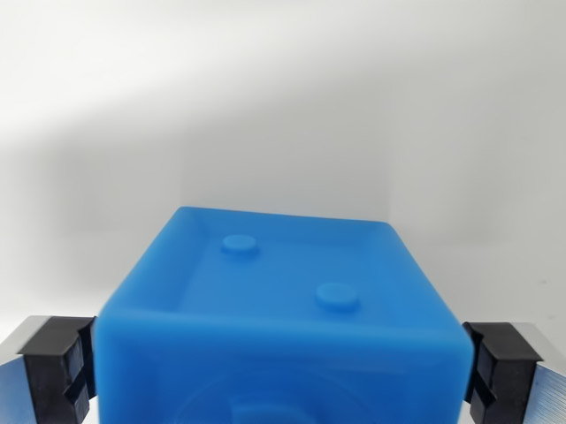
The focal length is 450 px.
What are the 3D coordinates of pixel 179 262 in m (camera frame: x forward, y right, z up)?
(0.082, -0.021, -0.009)

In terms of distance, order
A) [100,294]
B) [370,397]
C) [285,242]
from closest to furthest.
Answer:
[370,397], [285,242], [100,294]

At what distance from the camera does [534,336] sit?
97mm

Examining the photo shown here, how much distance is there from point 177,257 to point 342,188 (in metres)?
0.045

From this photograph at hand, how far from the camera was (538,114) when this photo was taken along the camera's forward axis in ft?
0.340

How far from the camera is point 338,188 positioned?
0.109 metres

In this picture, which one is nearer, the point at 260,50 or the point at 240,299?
the point at 240,299

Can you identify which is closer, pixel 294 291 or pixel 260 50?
pixel 294 291

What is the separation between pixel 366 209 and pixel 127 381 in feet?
0.218

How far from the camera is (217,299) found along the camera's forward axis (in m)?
0.073

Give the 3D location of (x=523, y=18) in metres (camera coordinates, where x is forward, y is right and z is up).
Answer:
(0.097, 0.050, 0.042)

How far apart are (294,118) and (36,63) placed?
0.059 metres

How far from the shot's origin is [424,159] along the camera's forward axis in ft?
0.350

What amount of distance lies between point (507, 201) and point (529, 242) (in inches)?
0.50

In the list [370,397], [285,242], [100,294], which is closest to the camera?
[370,397]

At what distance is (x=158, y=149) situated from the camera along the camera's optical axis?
0.349 ft

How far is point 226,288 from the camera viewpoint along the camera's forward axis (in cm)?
7.7

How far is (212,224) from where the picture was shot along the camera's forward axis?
101 millimetres

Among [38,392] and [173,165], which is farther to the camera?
[173,165]

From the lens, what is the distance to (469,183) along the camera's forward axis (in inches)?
4.27

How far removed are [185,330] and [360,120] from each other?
0.207 ft

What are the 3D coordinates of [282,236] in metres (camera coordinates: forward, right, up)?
(0.099, -0.002, -0.005)
